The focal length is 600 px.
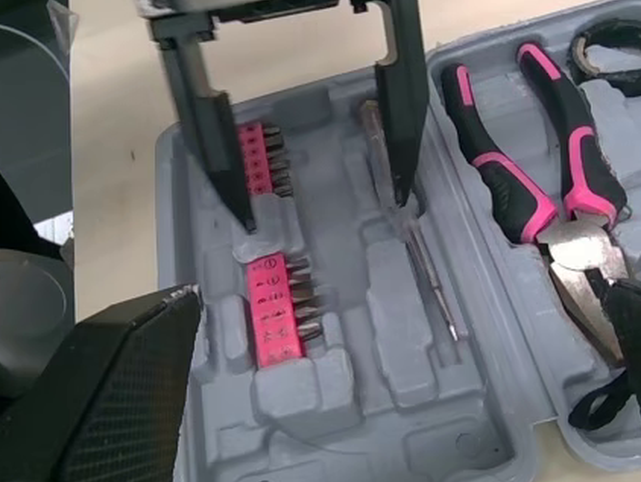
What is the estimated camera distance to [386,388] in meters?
0.212

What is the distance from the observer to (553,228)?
0.220 m

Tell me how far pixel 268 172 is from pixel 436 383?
11.7 centimetres

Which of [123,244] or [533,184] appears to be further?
[123,244]

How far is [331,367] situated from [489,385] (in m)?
0.054

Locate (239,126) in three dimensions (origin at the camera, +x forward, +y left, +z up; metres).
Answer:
(0.283, 0.038, 0.053)

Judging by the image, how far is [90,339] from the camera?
0.241 feet

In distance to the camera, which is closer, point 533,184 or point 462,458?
point 462,458

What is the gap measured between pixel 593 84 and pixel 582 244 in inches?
3.28

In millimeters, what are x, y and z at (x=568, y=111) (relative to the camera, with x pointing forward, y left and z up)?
(245, -103, 53)

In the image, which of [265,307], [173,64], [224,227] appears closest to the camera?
[173,64]

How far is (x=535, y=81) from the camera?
26.5cm

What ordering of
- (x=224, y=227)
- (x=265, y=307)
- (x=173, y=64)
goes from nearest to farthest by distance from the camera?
1. (x=173, y=64)
2. (x=265, y=307)
3. (x=224, y=227)

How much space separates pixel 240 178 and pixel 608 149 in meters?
0.146

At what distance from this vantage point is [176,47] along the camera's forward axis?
0.187m

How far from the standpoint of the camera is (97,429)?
0.064 metres

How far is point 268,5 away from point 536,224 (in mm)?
122

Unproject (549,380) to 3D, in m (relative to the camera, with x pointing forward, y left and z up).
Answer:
(0.189, -0.074, -0.045)

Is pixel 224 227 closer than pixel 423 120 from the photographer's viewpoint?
No

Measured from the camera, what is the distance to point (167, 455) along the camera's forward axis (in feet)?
0.276

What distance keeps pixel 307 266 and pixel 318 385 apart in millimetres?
54

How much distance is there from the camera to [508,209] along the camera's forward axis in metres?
0.228

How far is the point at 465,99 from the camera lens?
0.262 meters
